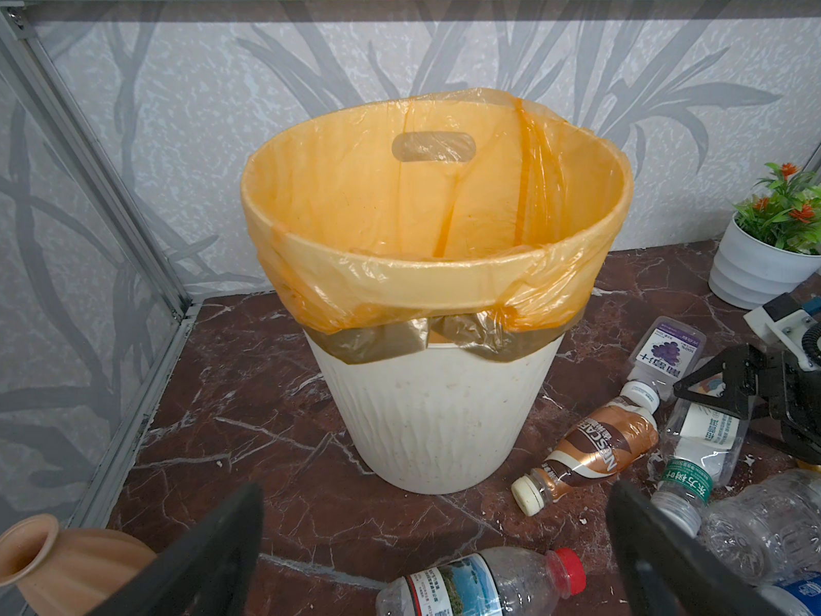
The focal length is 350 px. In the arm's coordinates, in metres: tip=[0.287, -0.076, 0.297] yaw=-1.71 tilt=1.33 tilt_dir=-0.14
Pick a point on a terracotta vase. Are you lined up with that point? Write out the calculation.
Terracotta vase: pixel (67, 570)
Going straight down, the gripper lands: below the picture
Error right in the picture ≈ -0.250 m
Error up in the picture ≈ 0.035 m
Picture right, in the arm's axes = (cos(yaw), sin(yaw)) = (cos(-1.71), sin(-1.71)) = (-0.139, -0.990)
Picture up, in the arm's axes = (-sin(yaw), cos(yaw)) = (0.990, -0.139)
Move = error right × picture right + error up × picture up = -0.250 × (-0.139, -0.990) + 0.035 × (0.990, -0.139) = (0.069, 0.243) m
New position = tip + move = (0.287, -0.076) + (0.069, 0.243) = (0.356, 0.167) m
Length of the move = √(0.069² + 0.243²) = 0.253 m
Lined up (within 0.02 m)? 0.253 ≥ 0.02, so no
